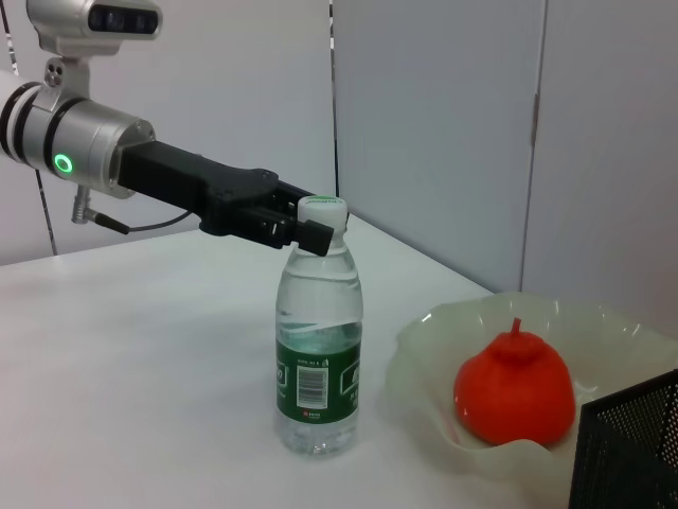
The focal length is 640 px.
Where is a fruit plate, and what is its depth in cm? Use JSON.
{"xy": [610, 352], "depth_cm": 51.6}
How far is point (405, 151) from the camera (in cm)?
80.1
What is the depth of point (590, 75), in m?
0.527
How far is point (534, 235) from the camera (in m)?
0.626
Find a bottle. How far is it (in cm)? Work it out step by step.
Location: (319, 308)
Edge pixels: (318, 455), (320, 196)
Span in the image = √((320 - 318)² + (455 - 196)²) = 259 px
Real span ≈ 18.7 cm
Depth = focal length × real span / span in the image = 640 × 18.7 / 259 = 46.2 cm
